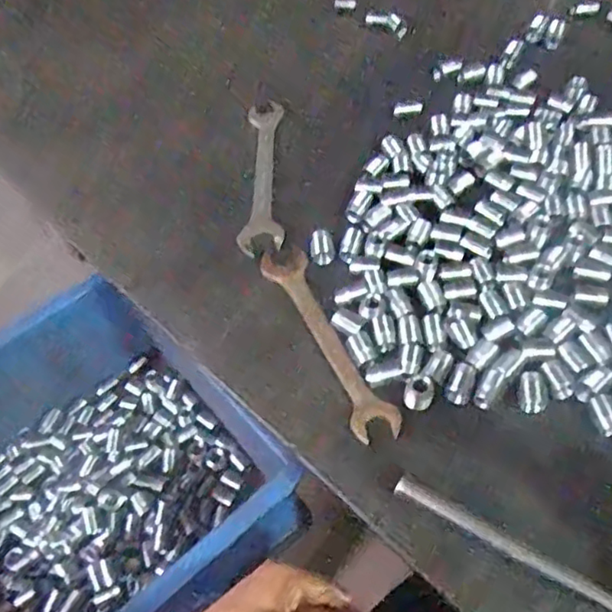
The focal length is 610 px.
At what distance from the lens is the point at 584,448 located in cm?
38.6

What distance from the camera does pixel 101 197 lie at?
592 mm

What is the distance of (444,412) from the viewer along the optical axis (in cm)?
40.6

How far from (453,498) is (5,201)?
436mm

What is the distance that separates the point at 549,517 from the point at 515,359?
103mm

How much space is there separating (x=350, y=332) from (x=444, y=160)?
0.192 m

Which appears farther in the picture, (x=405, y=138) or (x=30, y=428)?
(x=30, y=428)

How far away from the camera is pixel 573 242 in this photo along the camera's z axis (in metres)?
0.470

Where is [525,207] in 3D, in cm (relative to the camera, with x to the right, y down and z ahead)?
(17.8, -8.0, 49.2)

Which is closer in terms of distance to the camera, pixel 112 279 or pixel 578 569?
pixel 578 569

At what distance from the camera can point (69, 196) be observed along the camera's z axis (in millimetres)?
567

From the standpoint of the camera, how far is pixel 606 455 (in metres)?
0.383

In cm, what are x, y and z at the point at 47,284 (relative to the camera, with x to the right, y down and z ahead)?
(-26.1, -2.2, 61.2)

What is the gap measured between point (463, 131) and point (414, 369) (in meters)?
0.248

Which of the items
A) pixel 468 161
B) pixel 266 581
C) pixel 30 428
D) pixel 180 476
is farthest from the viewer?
pixel 30 428

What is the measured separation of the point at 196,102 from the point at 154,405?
0.320m

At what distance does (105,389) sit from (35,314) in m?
0.127

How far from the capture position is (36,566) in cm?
54.7

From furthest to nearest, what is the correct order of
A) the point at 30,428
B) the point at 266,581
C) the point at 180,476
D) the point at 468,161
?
1. the point at 30,428
2. the point at 180,476
3. the point at 468,161
4. the point at 266,581

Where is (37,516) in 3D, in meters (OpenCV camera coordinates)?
(-0.259, 0.203, 0.585)

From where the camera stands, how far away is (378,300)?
449mm

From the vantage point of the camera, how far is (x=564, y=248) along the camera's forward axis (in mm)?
468

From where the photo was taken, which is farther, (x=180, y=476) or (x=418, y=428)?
(x=180, y=476)
